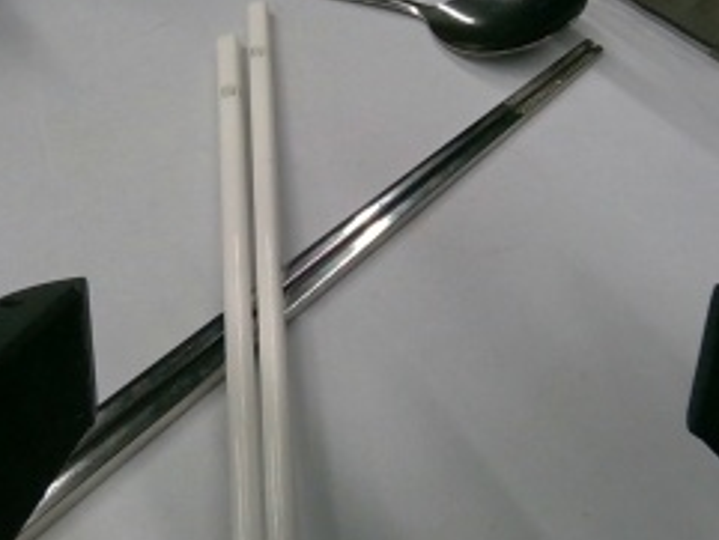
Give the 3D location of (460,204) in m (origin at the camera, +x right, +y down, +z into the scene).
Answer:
(0.027, -0.018, 0.178)

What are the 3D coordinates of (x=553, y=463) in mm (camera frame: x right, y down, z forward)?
(41, 41, 140)

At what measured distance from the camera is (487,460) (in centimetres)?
14.1

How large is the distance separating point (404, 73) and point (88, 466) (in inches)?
5.76

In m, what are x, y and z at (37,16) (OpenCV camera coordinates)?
(-0.124, -0.097, 0.239)

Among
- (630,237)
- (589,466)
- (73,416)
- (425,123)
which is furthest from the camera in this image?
(425,123)

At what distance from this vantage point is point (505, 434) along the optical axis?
0.144m

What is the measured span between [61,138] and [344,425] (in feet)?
0.432

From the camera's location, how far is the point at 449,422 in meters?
0.146

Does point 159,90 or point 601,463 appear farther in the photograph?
point 159,90

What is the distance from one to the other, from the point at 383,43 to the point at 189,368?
0.416 feet

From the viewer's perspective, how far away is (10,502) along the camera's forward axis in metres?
0.068

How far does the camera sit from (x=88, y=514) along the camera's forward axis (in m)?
0.138

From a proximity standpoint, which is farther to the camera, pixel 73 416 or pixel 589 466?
pixel 589 466

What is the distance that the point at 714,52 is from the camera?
0.203 metres

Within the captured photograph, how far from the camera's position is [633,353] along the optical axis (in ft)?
0.500

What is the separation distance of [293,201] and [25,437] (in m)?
0.119

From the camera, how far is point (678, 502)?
0.135 metres

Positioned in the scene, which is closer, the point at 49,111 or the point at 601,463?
the point at 601,463

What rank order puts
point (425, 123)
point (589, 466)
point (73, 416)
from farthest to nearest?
point (425, 123), point (589, 466), point (73, 416)

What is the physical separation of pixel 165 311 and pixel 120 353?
15 millimetres

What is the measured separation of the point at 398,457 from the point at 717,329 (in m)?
0.074

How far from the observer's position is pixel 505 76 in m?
0.204
